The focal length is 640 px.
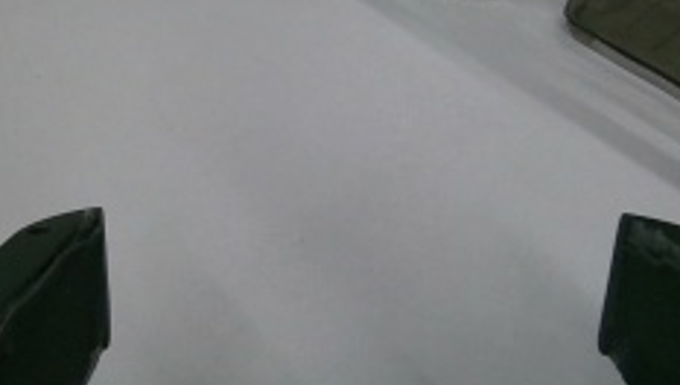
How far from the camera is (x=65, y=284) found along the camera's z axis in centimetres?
7.7

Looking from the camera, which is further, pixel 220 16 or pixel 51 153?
pixel 220 16

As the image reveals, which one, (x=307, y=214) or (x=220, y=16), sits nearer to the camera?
(x=307, y=214)

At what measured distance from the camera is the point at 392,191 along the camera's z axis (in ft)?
0.54

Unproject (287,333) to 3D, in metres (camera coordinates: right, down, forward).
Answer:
(-0.012, 0.031, 0.138)

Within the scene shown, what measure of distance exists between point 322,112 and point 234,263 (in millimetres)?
56

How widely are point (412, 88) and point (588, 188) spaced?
56 mm

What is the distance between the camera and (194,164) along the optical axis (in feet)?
0.55

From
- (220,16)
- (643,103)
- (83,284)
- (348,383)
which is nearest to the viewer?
(83,284)

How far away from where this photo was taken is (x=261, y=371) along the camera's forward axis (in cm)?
13.2

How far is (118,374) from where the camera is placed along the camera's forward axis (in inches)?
5.15

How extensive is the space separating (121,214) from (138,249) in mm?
13

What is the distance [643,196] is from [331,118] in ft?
0.27

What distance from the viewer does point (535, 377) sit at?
133 millimetres

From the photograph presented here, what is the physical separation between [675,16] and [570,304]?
88 millimetres

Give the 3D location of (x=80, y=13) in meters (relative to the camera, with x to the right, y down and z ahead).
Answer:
(-0.090, -0.062, 0.212)

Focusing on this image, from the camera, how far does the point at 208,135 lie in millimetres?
176

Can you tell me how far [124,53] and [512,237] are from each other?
0.428 feet

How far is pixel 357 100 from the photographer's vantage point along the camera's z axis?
0.610ft

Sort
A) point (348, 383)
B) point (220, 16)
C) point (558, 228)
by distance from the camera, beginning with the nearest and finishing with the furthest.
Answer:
point (348, 383) → point (558, 228) → point (220, 16)

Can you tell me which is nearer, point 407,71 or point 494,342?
point 494,342

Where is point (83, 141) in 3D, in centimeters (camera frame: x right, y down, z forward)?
(-7.3, -1.4, 17.4)

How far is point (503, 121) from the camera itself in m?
0.18
